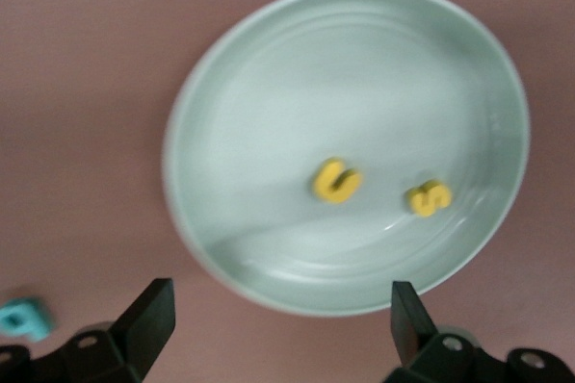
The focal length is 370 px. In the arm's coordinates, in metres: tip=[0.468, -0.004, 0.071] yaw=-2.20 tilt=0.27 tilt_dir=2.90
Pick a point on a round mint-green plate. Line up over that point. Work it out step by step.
Round mint-green plate: at (376, 75)
Where the gripper would land: (279, 208)
Gap right in the image ≈ 0.055 m
Gap up in the image ≈ 0.081 m
Image right, in the arm's axes = (cos(yaw), sin(yaw)) = (cos(-2.20), sin(-2.20)) = (-0.589, -0.808)
Image up, in the arm's axes = (-sin(yaw), cos(yaw)) = (0.808, -0.589)
Move = gap right × image right + gap up × image up = 0.055 × (-0.589, -0.808) + 0.081 × (0.808, -0.589) = (0.033, -0.092) m
Goal = tip + move = (0.468, -0.004) + (0.033, -0.092) = (0.501, -0.096) m
Length of the move = √(0.033² + (-0.092)²) = 0.098 m
Lined up before moving (within 0.02 m)? 0.098 ≥ 0.02, so no
